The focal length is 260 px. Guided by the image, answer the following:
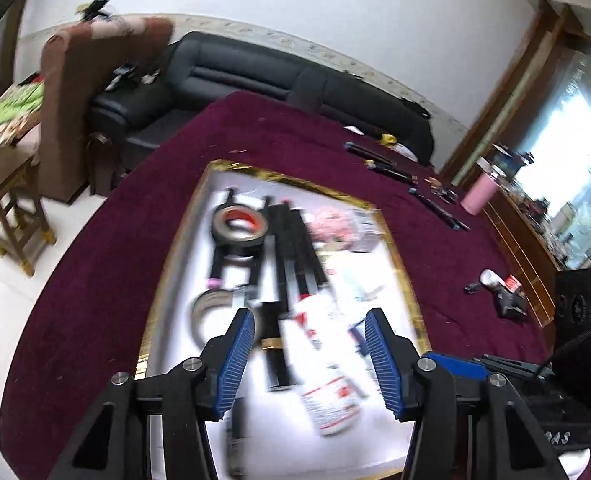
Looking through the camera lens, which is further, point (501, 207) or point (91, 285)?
point (501, 207)

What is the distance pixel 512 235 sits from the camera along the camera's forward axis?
94.6 cm

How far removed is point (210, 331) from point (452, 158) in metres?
1.979

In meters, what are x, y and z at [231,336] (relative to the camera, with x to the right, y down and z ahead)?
(-0.025, 0.037, 0.093)

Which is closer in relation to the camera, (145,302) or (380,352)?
(380,352)

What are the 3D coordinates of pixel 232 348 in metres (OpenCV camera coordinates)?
(-0.023, 0.039, 0.086)

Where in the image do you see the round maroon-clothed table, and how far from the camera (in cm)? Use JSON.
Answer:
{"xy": [96, 259], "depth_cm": 18.2}

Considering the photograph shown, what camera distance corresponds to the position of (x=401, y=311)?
24.4cm

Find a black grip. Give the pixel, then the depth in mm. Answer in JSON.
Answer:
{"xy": [235, 440], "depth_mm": 134}

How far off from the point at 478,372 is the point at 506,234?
127.6cm

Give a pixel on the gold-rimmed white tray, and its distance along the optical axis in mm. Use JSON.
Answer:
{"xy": [171, 259], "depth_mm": 180}

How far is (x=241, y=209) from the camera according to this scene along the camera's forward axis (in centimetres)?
25.7

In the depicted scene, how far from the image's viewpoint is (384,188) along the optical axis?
20.18 inches

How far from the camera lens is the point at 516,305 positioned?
357mm

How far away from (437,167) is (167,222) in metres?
2.133

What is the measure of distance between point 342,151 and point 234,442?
0.575m

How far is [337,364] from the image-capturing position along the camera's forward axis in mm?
183

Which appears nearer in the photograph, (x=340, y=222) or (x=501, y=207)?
(x=340, y=222)

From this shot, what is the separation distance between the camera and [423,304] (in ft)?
0.996

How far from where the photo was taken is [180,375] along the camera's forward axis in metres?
0.068
